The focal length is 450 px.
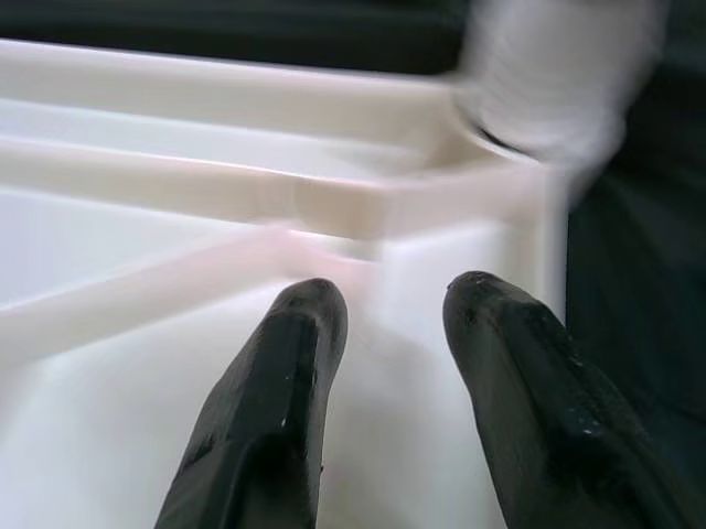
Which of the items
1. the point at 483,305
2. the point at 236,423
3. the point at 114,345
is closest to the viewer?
the point at 236,423

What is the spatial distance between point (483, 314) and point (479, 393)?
0.014 m

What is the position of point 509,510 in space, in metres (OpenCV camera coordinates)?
(0.022, 0.037, 0.067)

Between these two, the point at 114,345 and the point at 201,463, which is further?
the point at 114,345

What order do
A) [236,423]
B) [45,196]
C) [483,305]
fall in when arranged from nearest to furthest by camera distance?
[236,423], [483,305], [45,196]

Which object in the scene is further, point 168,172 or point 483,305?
point 168,172

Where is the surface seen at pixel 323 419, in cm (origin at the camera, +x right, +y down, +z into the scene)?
(-0.6, 2.6, 7.2)

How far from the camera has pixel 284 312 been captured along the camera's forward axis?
0.246ft

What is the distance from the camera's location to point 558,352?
6.5cm

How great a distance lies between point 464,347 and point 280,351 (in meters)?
0.036

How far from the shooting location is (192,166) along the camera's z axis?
17.3 cm

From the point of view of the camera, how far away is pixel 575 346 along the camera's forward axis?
0.067 metres

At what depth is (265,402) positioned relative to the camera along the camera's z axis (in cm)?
6.0

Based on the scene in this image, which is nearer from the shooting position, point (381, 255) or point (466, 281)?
point (466, 281)

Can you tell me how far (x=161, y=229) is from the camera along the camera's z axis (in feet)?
0.564

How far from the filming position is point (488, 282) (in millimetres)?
87

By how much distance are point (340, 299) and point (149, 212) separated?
0.121m

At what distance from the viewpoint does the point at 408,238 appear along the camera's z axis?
171 millimetres

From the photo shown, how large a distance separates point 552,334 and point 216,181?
0.459 ft

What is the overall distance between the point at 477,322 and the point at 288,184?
0.110 meters

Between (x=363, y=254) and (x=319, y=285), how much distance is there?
0.076 m

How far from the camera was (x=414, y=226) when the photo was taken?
172 millimetres

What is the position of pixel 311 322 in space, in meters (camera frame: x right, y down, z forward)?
(-0.008, 0.010, 0.074)
